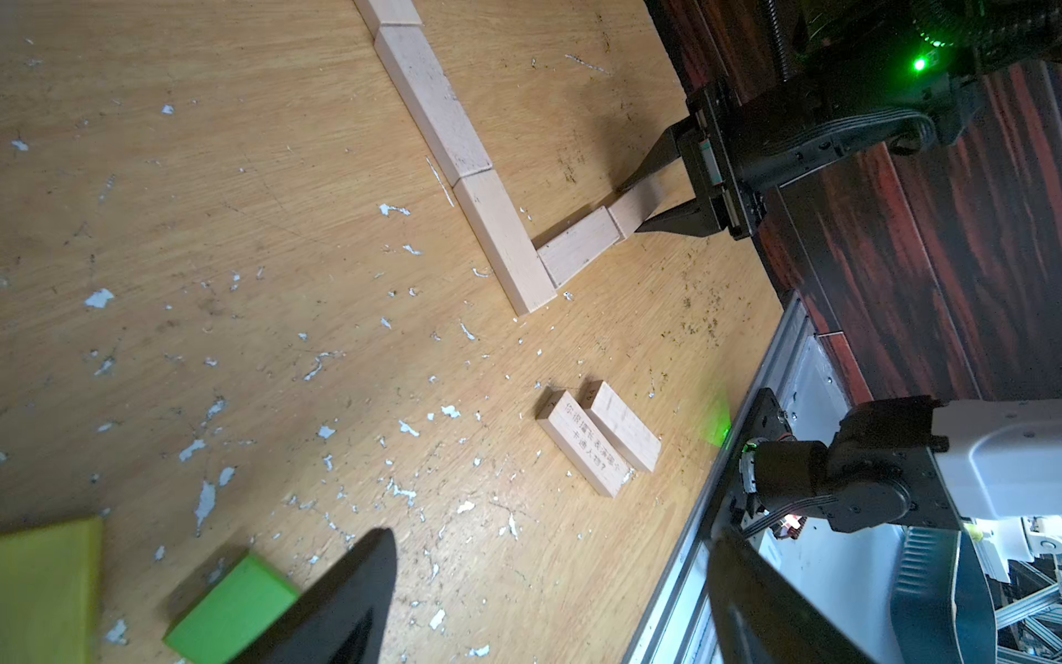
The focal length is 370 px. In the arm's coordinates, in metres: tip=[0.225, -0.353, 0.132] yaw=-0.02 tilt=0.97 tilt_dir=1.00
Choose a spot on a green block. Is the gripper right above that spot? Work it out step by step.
Green block: at (252, 596)
Where the gripper would land: (397, 507)
Gap right in the image ≈ -0.055 m
Gap up in the image ≈ -0.024 m
Image right, in the arm's axes = (cos(yaw), sin(yaw)) = (cos(-0.02), sin(-0.02)) = (1.000, -0.020)
Image up, in the arm's axes = (-sin(yaw), cos(yaw)) = (0.020, 1.000)
Move = gap right × image right + gap up × image up = -0.055 × (1.000, -0.020) + (-0.024) × (0.020, 1.000) = (-0.055, -0.023) m
Goal = tip + move = (0.225, -0.353) + (-0.055, -0.023) = (0.170, -0.376) m
Length of the move = √((-0.055)² + (-0.023)²) = 0.060 m
Lined up (within 0.02 m)? 0.060 ≥ 0.02, so no
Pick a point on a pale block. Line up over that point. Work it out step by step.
Pale block: at (566, 423)
Where the gripper would land: (397, 507)
Gap right in the image ≈ 0.097 m
Gap up in the image ≈ 0.043 m
Image right, in the arm's axes = (cos(yaw), sin(yaw)) = (cos(-0.02), sin(-0.02)) = (1.000, -0.020)
Image up, in the arm's axes = (-sin(yaw), cos(yaw)) = (0.020, 1.000)
Move = gap right × image right + gap up × image up = 0.097 × (1.000, -0.020) + 0.043 × (0.020, 1.000) = (0.098, 0.041) m
Goal = tip + move = (0.225, -0.353) + (0.098, 0.041) = (0.323, -0.312) m
Length of the move = √(0.098² + 0.041²) = 0.106 m
Lined up before the move (within 0.02 m)? 0.106 ≥ 0.02, so no
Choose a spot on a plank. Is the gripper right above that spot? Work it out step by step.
Plank: at (415, 70)
Where the gripper would land: (397, 507)
Gap right in the image ≈ -0.025 m (measured parallel to the ground, though from here the point appears right of the landing spot)
Gap up in the image ≈ 0.231 m
Image right, in the arm's axes = (cos(yaw), sin(yaw)) = (cos(-0.02), sin(-0.02)) = (1.000, -0.020)
Image up, in the arm's axes = (-sin(yaw), cos(yaw)) = (0.020, 1.000)
Move = gap right × image right + gap up × image up = -0.025 × (1.000, -0.020) + 0.231 × (0.020, 1.000) = (-0.020, 0.232) m
Goal = tip + move = (0.225, -0.353) + (-0.020, 0.232) = (0.205, -0.121) m
Length of the move = √((-0.020)² + 0.232²) = 0.233 m
Lined up (within 0.02 m)? 0.233 ≥ 0.02, so no
